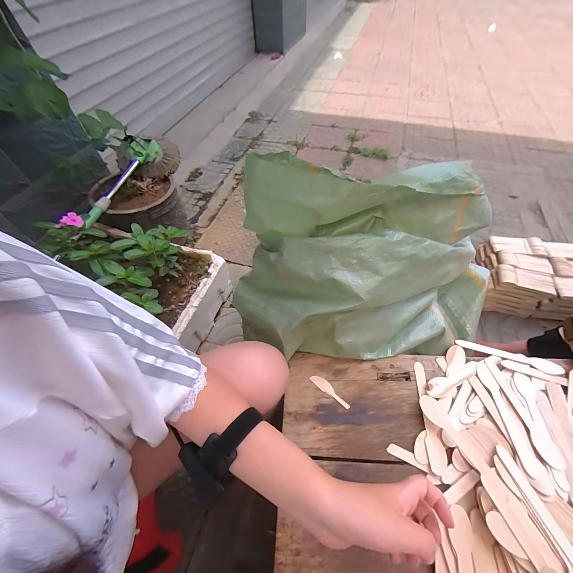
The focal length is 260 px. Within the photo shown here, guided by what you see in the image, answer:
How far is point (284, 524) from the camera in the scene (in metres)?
0.33

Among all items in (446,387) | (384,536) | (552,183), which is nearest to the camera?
(384,536)

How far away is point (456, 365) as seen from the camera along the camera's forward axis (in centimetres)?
44.1

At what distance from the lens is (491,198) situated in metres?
1.32

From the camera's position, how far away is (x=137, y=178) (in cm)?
102.9

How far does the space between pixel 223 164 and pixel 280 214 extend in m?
1.41

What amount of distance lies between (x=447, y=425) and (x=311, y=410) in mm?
196

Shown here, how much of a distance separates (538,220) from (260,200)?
1547 millimetres

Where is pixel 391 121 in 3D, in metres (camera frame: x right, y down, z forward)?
(0.719, -1.133, 1.789)

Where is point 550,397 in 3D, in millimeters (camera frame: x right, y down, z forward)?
(406, 170, 401)

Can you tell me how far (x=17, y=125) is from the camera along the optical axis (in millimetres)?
749

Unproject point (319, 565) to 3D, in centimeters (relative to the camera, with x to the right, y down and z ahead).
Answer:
(3.9, 33.0, 30.8)

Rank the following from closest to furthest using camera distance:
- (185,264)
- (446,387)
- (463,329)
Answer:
(446,387) → (463,329) → (185,264)

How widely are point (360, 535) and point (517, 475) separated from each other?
25.5 centimetres

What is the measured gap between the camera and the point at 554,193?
4.543ft

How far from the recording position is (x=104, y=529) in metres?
0.24

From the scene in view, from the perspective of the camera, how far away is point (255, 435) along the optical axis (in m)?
0.27

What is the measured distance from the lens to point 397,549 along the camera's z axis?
0.706ft

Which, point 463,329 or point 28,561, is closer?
point 28,561

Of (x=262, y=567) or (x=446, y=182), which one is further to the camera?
(x=262, y=567)

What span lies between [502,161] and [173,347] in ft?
6.73

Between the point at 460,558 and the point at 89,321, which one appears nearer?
the point at 89,321

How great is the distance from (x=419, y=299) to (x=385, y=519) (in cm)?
33.4
